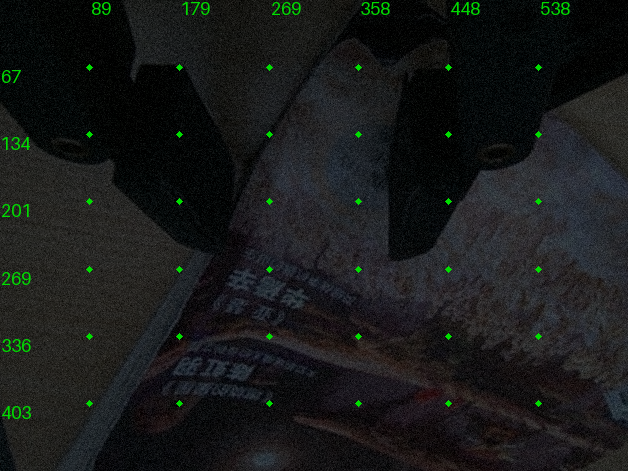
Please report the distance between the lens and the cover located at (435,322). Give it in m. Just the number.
0.124
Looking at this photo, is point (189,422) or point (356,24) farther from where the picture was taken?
point (189,422)
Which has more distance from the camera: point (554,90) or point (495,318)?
point (495,318)
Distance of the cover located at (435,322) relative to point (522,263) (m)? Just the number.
0.031
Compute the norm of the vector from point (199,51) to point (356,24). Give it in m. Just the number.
0.038
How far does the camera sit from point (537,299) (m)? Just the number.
0.118
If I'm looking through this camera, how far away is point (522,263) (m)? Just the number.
0.109
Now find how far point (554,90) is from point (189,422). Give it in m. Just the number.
0.143
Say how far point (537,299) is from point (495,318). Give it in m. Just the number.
0.013
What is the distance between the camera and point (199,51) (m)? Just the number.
0.098
